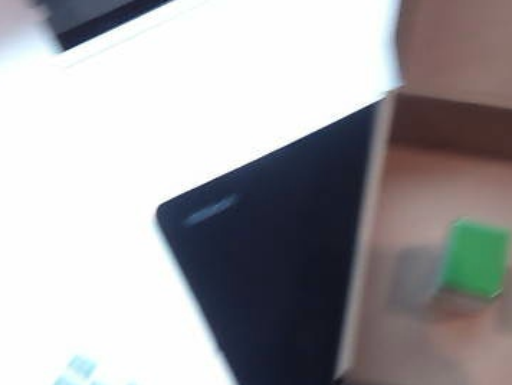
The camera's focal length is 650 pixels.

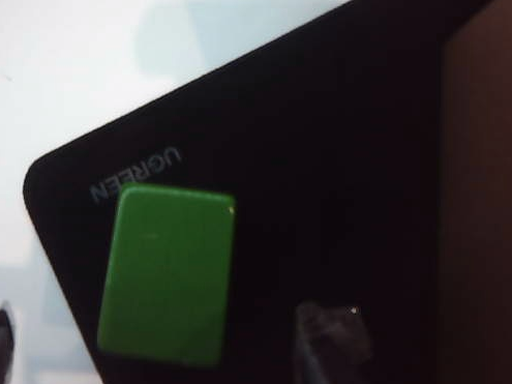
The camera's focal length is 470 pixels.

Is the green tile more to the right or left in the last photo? Left
